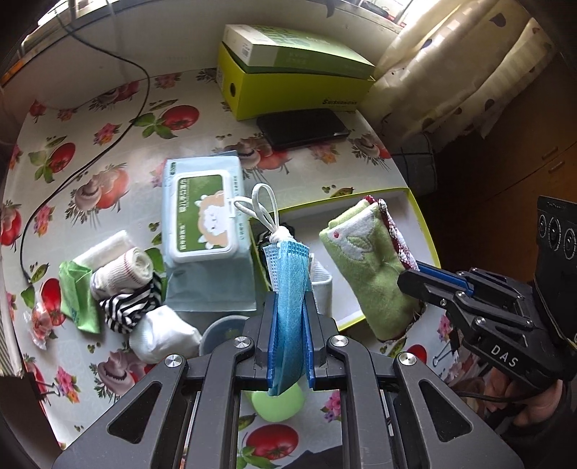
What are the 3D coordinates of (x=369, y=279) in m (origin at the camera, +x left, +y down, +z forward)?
(-0.058, 0.026, 0.148)

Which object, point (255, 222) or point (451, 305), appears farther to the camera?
point (255, 222)

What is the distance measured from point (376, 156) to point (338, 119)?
0.343ft

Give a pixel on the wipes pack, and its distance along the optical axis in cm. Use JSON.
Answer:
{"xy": [206, 231], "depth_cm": 19.4}

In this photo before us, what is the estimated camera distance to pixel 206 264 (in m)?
0.19

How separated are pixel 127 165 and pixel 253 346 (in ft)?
1.07

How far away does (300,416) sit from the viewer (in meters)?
0.22

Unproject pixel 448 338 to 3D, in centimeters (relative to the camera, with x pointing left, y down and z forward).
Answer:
(-31.1, 18.5, 31.5)

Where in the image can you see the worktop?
[108, 119]

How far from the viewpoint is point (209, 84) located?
34.4 centimetres

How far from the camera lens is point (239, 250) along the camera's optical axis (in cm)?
20.3

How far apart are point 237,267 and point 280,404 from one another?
141 millimetres

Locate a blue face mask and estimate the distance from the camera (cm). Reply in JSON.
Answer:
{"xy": [290, 274], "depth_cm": 10.6}

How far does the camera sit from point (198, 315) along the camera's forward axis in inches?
9.02

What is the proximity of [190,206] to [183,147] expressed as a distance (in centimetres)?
15.5

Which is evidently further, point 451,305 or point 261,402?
point 261,402

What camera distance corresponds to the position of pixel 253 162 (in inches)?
12.20

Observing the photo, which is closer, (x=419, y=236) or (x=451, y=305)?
(x=451, y=305)

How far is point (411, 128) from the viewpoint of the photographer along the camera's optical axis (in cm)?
43.3

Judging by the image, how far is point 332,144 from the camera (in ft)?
1.20
